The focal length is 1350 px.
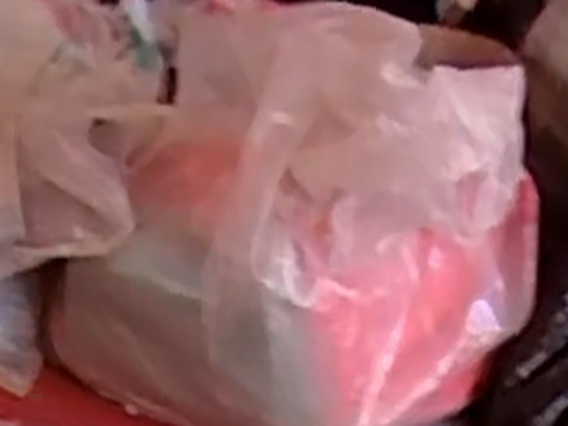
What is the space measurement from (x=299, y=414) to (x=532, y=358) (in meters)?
0.278

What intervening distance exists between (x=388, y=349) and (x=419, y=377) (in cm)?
3.9

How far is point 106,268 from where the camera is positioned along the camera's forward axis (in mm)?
1226

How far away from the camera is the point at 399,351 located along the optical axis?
1.296 meters

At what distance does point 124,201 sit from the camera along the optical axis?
4.093 ft

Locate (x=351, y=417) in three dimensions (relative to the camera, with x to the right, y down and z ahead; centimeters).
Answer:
(6.2, 19.1, 126.4)

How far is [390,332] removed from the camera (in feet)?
4.199

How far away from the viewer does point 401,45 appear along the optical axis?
1.412 m

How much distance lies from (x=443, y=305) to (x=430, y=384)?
0.276 feet

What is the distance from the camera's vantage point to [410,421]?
4.369 feet

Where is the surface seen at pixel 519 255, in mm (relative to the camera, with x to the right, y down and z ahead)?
(243, 45, 1442)

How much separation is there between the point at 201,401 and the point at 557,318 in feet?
1.289

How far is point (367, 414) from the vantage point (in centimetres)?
125.9

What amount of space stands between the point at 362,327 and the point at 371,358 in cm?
4.5

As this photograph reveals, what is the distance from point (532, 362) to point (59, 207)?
50.2 centimetres

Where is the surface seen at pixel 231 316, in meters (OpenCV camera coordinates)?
(-0.047, 0.093, 1.209)

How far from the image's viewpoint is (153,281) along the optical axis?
1.222 metres

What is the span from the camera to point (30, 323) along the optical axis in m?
1.390
